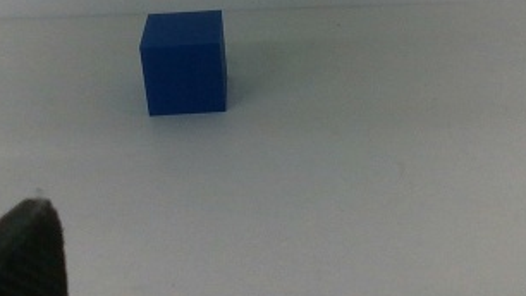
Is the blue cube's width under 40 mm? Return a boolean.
False
